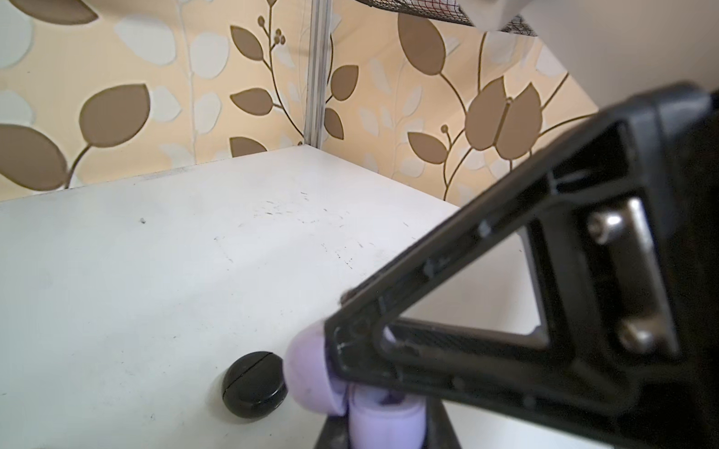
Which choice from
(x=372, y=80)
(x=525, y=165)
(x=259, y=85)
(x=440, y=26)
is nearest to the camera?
(x=525, y=165)

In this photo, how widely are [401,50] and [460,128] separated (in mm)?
209

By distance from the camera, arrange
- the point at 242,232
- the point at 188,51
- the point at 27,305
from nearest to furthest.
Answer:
1. the point at 27,305
2. the point at 242,232
3. the point at 188,51

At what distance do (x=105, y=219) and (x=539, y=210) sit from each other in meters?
0.510

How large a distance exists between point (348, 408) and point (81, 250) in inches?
16.47

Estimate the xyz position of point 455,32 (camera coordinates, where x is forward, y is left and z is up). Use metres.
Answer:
(0.622, -0.197, 0.362)

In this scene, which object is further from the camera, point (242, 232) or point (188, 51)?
point (188, 51)

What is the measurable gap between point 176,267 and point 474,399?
37.5 centimetres

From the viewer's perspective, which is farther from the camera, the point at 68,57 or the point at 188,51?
the point at 188,51

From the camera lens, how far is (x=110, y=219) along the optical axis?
424 millimetres

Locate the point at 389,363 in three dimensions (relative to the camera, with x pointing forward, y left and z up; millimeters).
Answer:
(74, -8, -32)

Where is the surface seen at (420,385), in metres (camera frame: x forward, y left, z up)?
(0.070, -0.015, -0.036)

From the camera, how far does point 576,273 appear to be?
0.062 metres

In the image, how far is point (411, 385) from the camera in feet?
0.231

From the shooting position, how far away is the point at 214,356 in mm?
272

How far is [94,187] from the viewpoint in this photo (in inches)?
19.14

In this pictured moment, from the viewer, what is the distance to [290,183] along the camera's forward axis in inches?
23.97

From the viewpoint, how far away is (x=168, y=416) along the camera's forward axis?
22.7 cm

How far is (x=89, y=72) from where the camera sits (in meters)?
0.478

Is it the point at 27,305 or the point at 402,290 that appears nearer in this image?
the point at 402,290

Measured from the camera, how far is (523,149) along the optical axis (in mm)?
607

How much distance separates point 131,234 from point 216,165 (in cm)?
25.3

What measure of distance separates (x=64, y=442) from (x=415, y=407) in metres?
0.259
